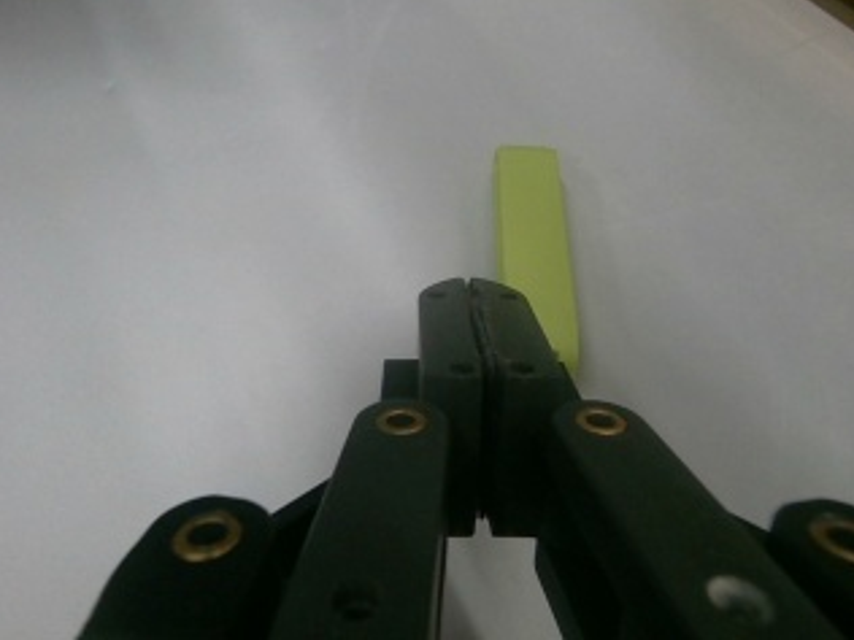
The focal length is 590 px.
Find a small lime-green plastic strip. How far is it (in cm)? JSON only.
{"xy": [533, 257], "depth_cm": 11.5}
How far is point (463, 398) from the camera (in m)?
0.075
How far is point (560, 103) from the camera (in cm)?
15.1
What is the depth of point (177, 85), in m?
0.148
